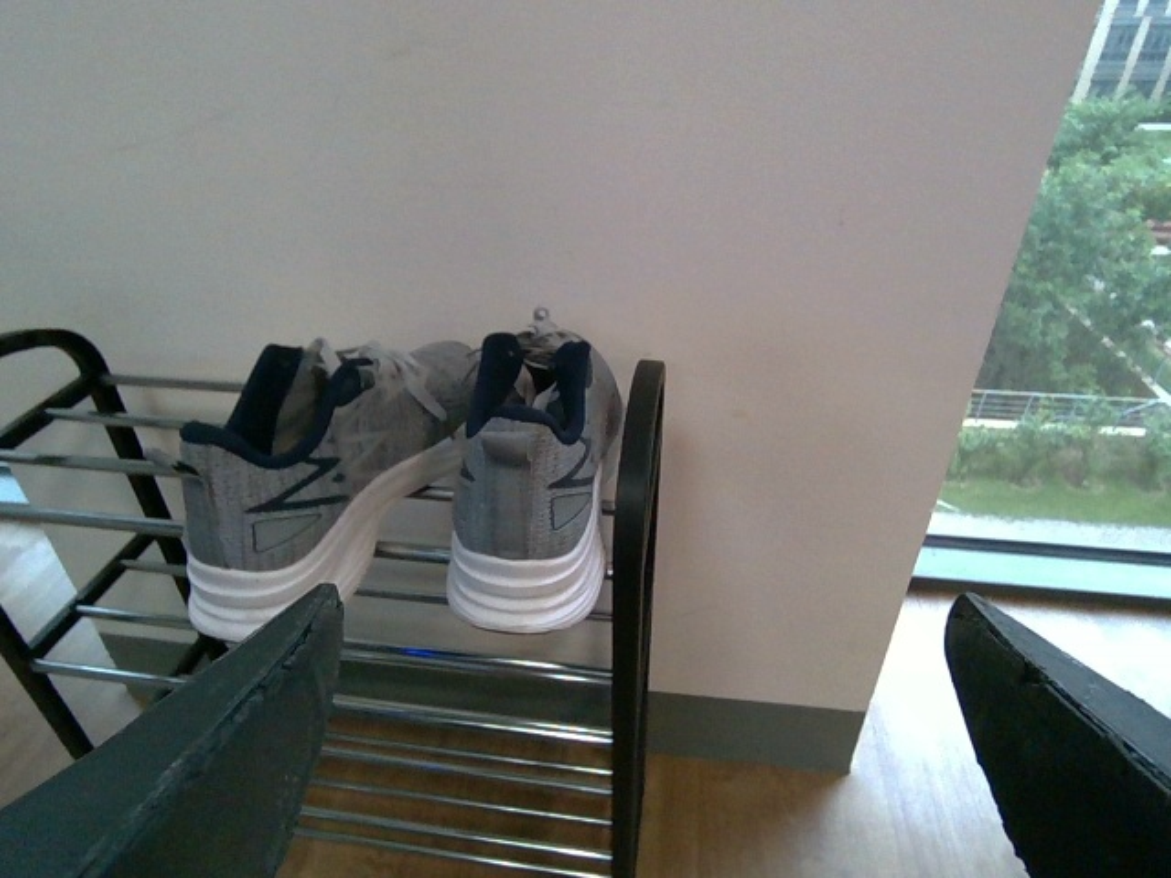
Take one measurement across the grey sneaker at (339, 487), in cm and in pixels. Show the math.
True size ≈ 13.1 cm
Edge pixels: (185, 495), (426, 484)
Size in the image = √((426 − 185)² + (495 − 484)²) = 241 px
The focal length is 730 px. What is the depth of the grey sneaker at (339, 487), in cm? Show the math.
Distance = focal length × true size / size in the image = 730 × 13.1 / 241 = 39.7 cm
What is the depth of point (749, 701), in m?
0.798
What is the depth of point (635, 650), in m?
0.470
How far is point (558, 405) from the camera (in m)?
0.367
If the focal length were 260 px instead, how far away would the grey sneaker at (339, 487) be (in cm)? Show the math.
Distance = focal length × true size / size in the image = 260 × 13.1 / 241 = 14.1 cm
